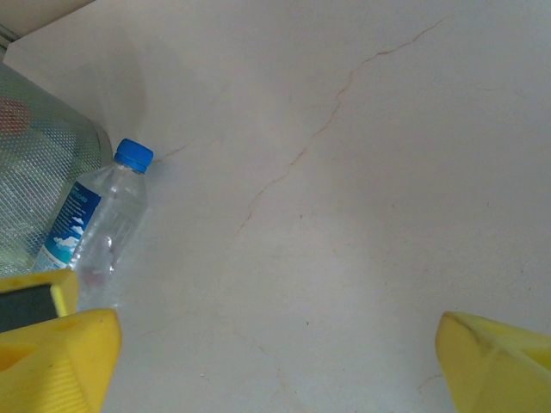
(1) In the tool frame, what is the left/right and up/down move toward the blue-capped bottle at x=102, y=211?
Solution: left 150 millimeters, then down 60 millimeters
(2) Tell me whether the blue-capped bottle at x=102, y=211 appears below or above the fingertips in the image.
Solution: above
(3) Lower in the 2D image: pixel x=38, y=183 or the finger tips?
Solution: the finger tips
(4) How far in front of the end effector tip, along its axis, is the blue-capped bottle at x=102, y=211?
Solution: about 184 millimeters
